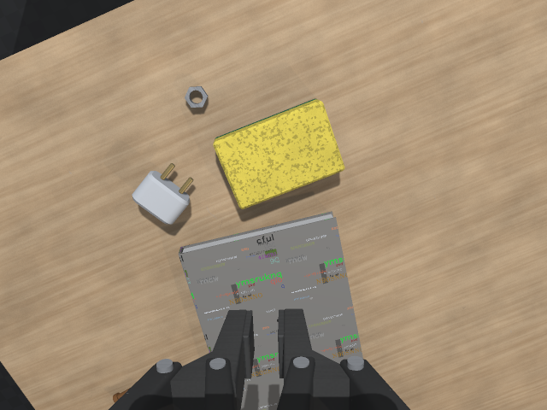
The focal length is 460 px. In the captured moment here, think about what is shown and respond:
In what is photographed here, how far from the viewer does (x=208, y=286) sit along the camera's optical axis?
41.3 centimetres

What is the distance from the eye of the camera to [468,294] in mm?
454

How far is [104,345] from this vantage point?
0.442 metres

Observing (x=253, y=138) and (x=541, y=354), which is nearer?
(x=253, y=138)

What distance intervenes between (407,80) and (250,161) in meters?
0.148

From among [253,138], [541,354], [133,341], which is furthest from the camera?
[541,354]

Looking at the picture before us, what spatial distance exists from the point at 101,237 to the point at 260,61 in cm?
20.7

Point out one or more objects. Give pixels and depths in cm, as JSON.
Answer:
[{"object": "nut", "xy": [191, 102], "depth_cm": 37.3}, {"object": "charger", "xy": [162, 196], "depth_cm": 37.7}, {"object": "book", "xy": [271, 285], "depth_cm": 41.7}, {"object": "sponge", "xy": [279, 153], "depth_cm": 37.3}]

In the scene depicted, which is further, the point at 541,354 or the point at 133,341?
the point at 541,354

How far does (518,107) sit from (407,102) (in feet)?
0.325

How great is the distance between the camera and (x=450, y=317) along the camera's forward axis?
460 mm

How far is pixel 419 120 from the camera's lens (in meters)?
0.399

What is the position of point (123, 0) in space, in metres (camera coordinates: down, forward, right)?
(-0.527, 1.191, -0.386)

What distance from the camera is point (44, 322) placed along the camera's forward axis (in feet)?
1.414

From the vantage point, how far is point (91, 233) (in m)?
0.409

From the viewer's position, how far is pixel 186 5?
1.180 ft

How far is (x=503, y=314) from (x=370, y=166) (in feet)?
0.696

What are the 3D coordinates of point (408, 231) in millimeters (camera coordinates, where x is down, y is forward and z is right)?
(24, 429, 125)
